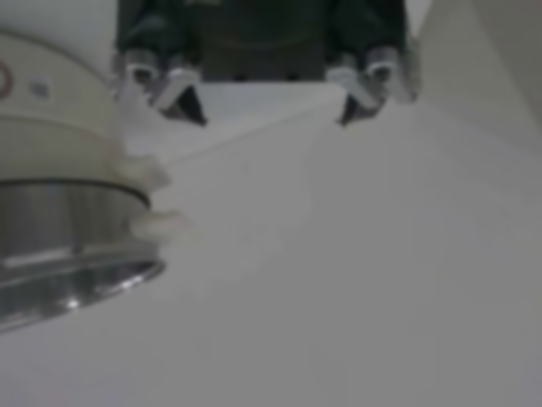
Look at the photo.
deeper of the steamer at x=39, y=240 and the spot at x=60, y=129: the spot at x=60, y=129
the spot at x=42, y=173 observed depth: 28 cm
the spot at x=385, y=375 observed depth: 56 cm
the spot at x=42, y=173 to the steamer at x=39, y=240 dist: 5 cm
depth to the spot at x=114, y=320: 63 cm
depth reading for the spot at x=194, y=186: 67 cm
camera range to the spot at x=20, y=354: 63 cm
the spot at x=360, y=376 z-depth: 56 cm
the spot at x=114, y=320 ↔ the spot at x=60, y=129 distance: 42 cm
